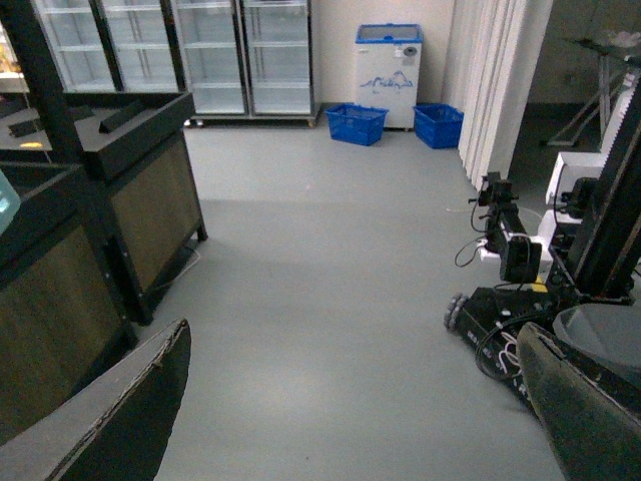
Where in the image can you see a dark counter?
[120, 210]

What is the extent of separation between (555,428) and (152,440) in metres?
0.086

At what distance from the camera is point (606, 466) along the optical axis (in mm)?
74

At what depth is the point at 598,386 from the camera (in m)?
0.075

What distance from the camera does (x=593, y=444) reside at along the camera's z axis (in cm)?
7.6

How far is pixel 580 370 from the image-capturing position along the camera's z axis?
0.079 meters

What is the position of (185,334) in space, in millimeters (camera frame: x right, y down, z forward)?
(-33, 22, 96)

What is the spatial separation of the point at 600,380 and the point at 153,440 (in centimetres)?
9.0

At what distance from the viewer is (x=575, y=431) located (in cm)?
8.1

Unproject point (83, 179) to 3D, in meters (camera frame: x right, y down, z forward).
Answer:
(-0.653, -0.180, 1.089)

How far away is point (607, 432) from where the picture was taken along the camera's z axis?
2.87 inches

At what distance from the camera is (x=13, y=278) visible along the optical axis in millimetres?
895

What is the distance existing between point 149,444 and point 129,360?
0.018 metres

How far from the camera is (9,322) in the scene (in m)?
0.887

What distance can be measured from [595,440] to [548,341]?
0.068 ft
